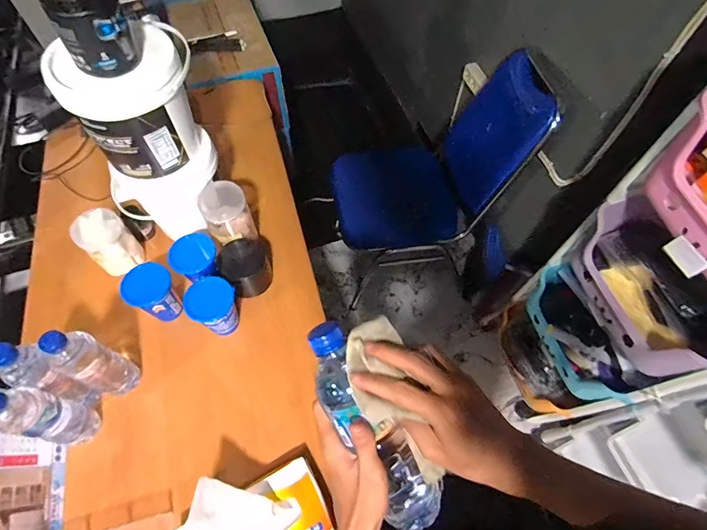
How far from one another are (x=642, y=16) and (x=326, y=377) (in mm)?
1228

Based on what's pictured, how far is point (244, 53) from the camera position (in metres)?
1.324

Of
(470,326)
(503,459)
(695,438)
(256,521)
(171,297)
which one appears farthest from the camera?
(470,326)

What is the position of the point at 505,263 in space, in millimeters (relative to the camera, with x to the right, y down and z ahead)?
(634, -4, 1691)

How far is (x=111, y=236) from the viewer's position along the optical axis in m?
0.843

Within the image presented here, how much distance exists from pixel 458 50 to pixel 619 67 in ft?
2.629

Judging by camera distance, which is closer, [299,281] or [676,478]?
[299,281]

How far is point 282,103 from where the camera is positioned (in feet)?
4.668

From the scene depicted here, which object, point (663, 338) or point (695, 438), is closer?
point (663, 338)

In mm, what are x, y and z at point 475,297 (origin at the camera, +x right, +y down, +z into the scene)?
(521, 139, 1734)

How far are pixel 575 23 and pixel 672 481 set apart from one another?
1.371m

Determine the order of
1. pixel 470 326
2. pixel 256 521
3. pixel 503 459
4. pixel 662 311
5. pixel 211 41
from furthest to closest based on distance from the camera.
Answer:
pixel 470 326 → pixel 211 41 → pixel 662 311 → pixel 256 521 → pixel 503 459

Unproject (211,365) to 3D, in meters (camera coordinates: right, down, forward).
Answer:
(-0.285, 0.201, 0.810)

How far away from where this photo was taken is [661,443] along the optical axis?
45.87 inches

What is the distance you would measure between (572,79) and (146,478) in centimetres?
135.4

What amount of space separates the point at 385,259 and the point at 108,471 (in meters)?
0.978

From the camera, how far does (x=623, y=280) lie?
0.933 m

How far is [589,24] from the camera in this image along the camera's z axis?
45.28 inches

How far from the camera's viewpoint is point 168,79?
0.633m

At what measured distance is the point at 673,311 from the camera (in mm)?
879

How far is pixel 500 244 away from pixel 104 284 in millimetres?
1417

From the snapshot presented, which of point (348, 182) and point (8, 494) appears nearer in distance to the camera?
point (8, 494)

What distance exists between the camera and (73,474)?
71.3cm
